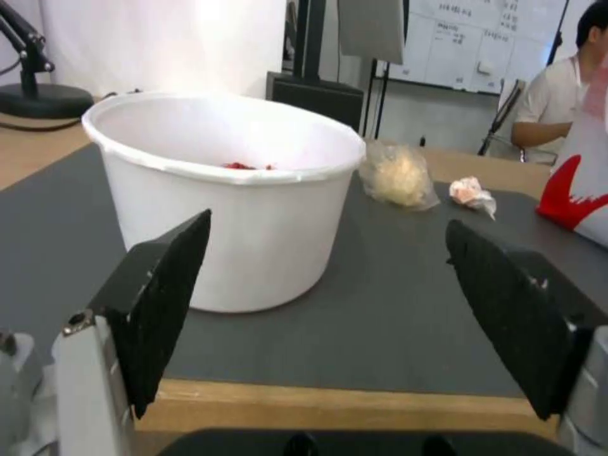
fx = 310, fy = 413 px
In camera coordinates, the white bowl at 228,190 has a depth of 18 centimeters.
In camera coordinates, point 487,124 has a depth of 321 centimeters.
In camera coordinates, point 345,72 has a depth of 279 centimeters.
